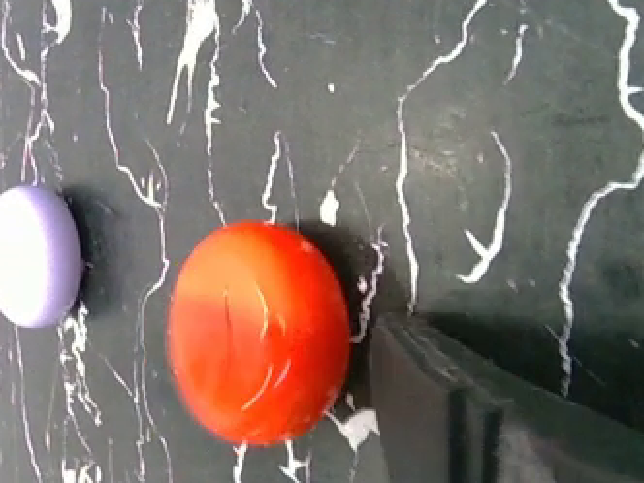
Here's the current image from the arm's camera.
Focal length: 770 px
How far off is pixel [251, 134] from whoever took this picture, in cm?
18.6 cm
Is the distance from the camera to pixel [547, 340] smaller than the distance from the camera to pixel [367, 313]?
Yep
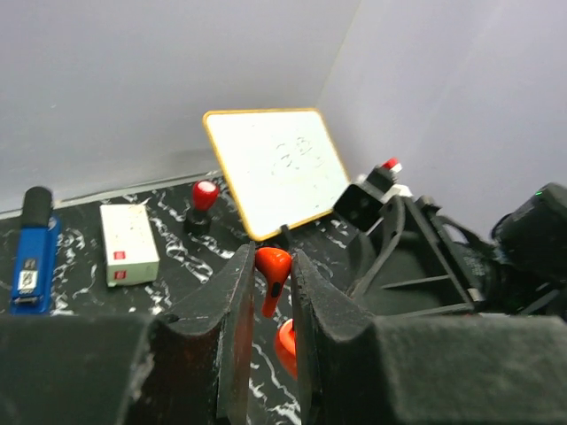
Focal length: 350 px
How far off is pixel [89, 405] from whoever took this picture, in cm?
2.9 cm
Is the distance from the camera to pixel [258, 64] smaller than the distance from the camera to pixel [361, 235]?
Nope
